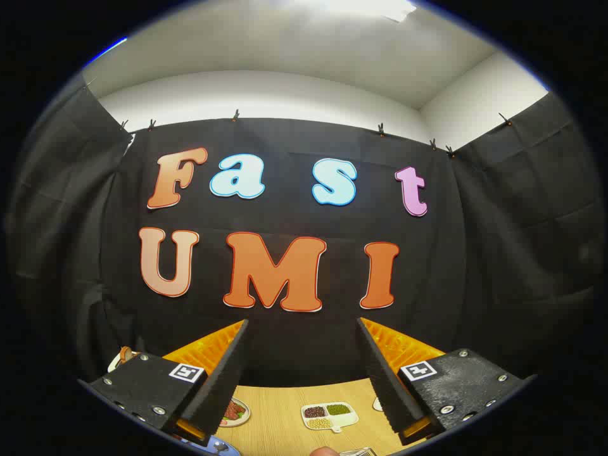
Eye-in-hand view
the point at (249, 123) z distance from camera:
816 mm
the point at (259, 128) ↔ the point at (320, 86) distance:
839 mm
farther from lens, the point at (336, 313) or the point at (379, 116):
the point at (379, 116)
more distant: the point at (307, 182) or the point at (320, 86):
the point at (320, 86)
